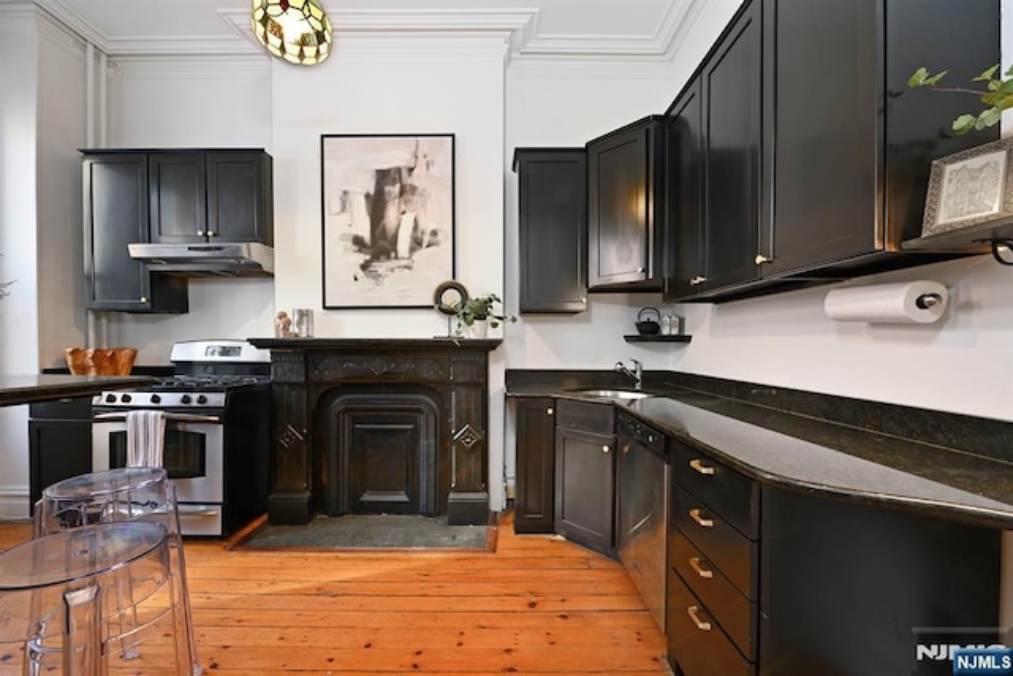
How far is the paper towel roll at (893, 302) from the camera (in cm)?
128.7
